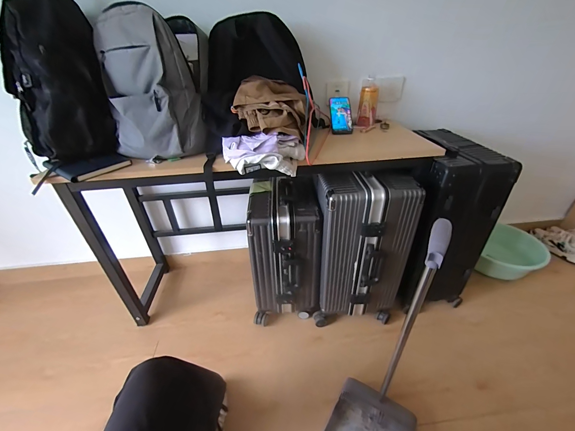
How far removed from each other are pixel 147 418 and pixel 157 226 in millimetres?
929

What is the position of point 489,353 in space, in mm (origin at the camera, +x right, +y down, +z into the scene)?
(814, 557, 1039)

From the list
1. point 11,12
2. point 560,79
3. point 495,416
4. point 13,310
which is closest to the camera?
point 11,12

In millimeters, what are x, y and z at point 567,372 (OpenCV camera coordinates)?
(1035, 580, 950)

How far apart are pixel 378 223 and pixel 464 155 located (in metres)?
0.37

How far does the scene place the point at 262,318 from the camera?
1.09m

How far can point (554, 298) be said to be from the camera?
123.4 cm

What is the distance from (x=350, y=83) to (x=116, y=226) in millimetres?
1116

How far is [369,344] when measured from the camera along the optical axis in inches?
40.43

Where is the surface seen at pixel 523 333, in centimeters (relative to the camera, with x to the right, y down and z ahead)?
(99.9, 50.1, 109.1)

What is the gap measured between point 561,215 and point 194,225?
2159mm

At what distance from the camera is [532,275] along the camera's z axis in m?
1.33

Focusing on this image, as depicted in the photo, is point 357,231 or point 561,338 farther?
point 561,338

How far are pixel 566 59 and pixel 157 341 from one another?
2365 mm

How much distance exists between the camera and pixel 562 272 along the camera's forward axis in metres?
1.38

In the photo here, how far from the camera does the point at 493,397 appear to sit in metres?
0.85

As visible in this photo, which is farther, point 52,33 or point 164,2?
point 164,2

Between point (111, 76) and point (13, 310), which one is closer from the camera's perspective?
point (111, 76)

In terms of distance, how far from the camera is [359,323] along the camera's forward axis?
1.09 metres

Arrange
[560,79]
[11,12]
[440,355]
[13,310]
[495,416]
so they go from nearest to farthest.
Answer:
[11,12], [495,416], [440,355], [13,310], [560,79]

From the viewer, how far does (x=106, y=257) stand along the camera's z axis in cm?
91.4

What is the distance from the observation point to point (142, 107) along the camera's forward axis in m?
0.69

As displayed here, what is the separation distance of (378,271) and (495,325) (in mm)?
676
